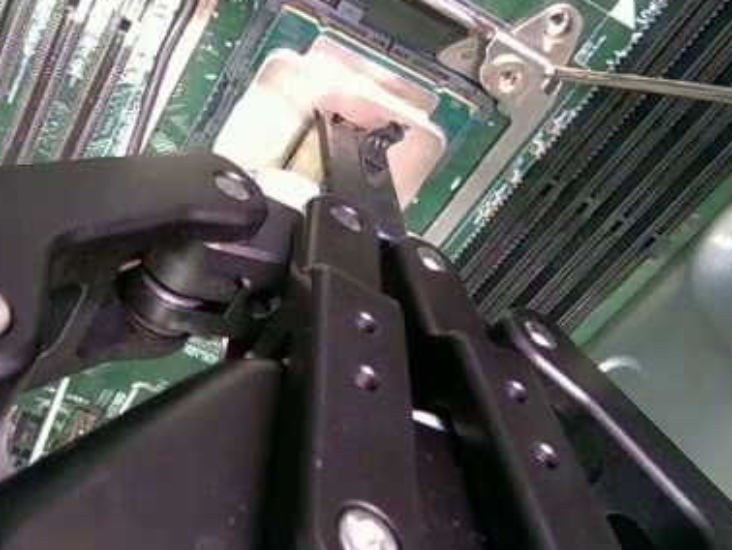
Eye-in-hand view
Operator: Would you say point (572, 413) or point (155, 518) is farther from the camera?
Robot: point (572, 413)
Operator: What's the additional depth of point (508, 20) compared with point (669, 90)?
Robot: 0.8 inches
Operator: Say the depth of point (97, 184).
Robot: 3.7 inches
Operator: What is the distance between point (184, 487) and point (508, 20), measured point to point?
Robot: 4.6 inches
